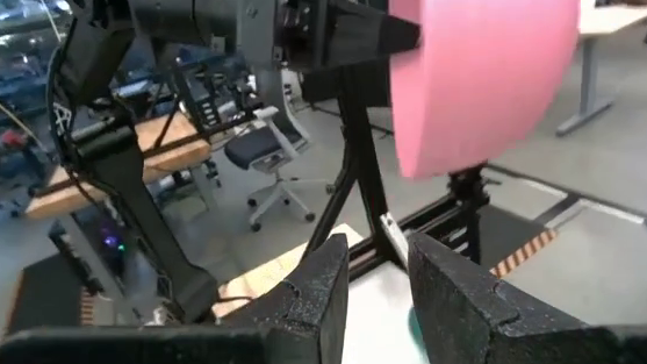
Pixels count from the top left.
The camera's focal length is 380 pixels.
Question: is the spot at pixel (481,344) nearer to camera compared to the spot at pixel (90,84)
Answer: Yes

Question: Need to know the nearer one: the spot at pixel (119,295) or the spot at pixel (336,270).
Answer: spot at pixel (336,270)

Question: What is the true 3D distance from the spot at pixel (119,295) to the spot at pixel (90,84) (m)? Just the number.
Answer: 1.80

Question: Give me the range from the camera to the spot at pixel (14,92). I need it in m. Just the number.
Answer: 3.57

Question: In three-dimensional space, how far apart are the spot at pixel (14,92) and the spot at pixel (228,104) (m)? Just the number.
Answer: 2.67

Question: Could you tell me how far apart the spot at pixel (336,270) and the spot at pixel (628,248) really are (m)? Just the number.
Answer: 2.45

